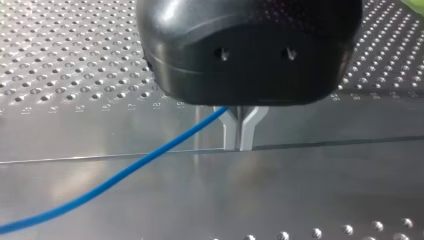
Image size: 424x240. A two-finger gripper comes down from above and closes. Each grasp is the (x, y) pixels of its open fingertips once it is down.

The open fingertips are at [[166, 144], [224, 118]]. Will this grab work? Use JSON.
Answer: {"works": true}

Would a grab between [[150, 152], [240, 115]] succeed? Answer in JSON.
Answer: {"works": true}

